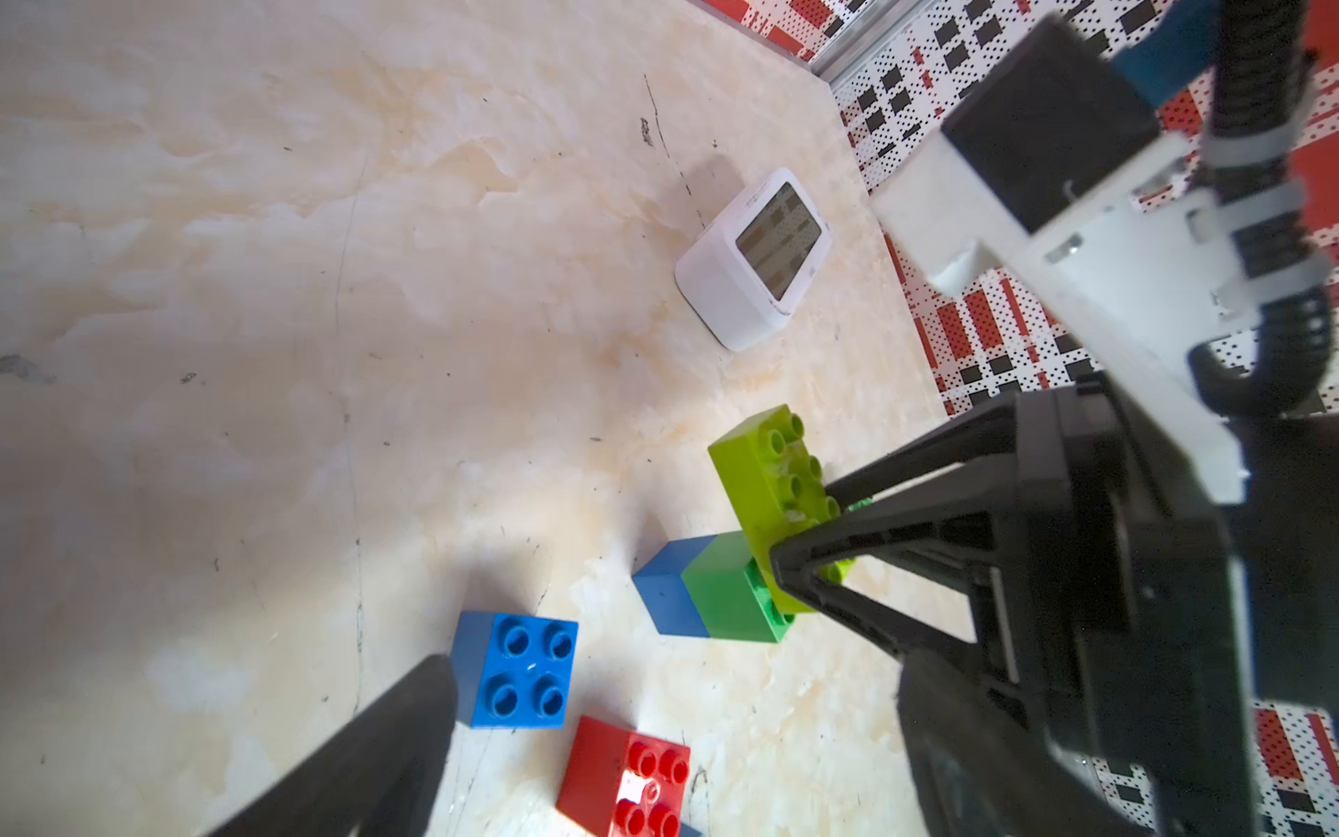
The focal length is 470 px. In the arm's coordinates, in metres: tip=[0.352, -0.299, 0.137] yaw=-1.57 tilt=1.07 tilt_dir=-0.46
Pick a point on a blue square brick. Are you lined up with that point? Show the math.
Blue square brick: at (518, 667)
Where the gripper would land if it went straight down: (512, 667)
Offset right in the image ~ 0.002 m
Offset up in the image ~ -0.001 m
Image right, in the arm's axes = (cos(yaw), sin(yaw)) = (cos(-1.57), sin(-1.57)) = (0.001, -1.000)
Image up, in the arm's axes = (-sin(yaw), cos(yaw)) = (1.000, 0.001)
Move = offset right * image right + offset up * image up = 0.002 * (0.001, -1.000) + (-0.001) * (1.000, 0.001) = (-0.001, -0.002) m
Target = tip + move = (0.352, -0.299) + (-0.001, -0.002) = (0.351, -0.301) m
Distance to move = sqrt((-0.001)**2 + (-0.002)**2) = 0.002 m
Lined up (within 0.02 m)? 0.002 < 0.02, so yes
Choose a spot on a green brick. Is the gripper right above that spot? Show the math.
Green brick: at (729, 598)
Where the gripper would land if it went straight down: (512, 667)
Offset right in the image ~ 0.078 m
Offset up in the image ~ 0.022 m
Image right, in the arm's axes = (cos(yaw), sin(yaw)) = (cos(-1.57), sin(-1.57)) = (0.001, -1.000)
Image up, in the arm's axes = (-sin(yaw), cos(yaw)) = (1.000, 0.001)
Move = offset right * image right + offset up * image up = 0.078 * (0.001, -1.000) + 0.022 * (1.000, 0.001) = (0.022, -0.078) m
Target = tip + move = (0.352, -0.299) + (0.022, -0.078) = (0.374, -0.377) m
Distance to move = sqrt(0.022**2 + (-0.078)**2) = 0.081 m
Lined up (within 0.02 m)? 0.081 >= 0.02, so no
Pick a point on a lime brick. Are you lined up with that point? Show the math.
Lime brick: at (760, 478)
Where the gripper would land if it went straight down: (512, 667)
Offset right in the image ~ 0.050 m
Offset up in the image ~ 0.054 m
Image right, in the arm's axes = (cos(yaw), sin(yaw)) = (cos(-1.57), sin(-1.57)) = (0.001, -1.000)
Image up, in the arm's axes = (-sin(yaw), cos(yaw)) = (1.000, 0.001)
Move = offset right * image right + offset up * image up = 0.050 * (0.001, -1.000) + 0.054 * (1.000, 0.001) = (0.054, -0.050) m
Target = tip + move = (0.352, -0.299) + (0.054, -0.050) = (0.406, -0.349) m
Distance to move = sqrt(0.054**2 + (-0.050)**2) = 0.074 m
Lined up (within 0.02 m)? 0.074 >= 0.02, so no
